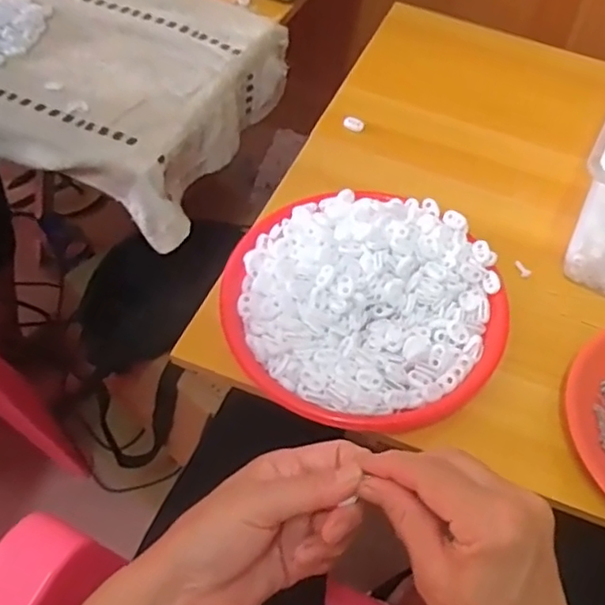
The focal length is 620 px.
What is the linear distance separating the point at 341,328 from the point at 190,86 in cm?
35.3

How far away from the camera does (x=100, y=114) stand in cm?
68.0

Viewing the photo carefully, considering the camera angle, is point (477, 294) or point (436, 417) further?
point (477, 294)

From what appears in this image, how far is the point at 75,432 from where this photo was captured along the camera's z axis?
95.4cm

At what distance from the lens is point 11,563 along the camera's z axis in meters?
0.434

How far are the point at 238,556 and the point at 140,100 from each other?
531 mm

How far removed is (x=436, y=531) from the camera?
0.295 m

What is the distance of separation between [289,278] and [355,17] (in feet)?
2.418

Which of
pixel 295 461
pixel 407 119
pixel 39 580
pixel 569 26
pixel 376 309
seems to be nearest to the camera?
pixel 295 461

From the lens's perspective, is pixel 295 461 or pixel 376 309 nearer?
pixel 295 461

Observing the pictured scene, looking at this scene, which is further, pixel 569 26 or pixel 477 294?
pixel 569 26

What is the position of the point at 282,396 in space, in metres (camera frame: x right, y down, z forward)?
(-0.014, 0.073, 0.487)

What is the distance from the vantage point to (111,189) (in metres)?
0.659

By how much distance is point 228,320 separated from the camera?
51.8 centimetres

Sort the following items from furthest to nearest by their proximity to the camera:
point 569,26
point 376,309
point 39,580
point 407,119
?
point 569,26
point 407,119
point 376,309
point 39,580

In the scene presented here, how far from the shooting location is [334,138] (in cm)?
68.7

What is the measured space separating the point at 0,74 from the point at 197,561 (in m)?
0.602

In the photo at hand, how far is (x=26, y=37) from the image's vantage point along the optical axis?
28.57 inches

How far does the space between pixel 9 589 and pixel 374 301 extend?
32.9cm

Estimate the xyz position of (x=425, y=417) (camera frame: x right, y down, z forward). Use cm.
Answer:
(9.8, 9.1, 48.4)

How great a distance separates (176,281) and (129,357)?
0.359 feet

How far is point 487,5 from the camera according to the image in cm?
96.0

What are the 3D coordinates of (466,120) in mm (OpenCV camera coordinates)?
(207, -228, 767)
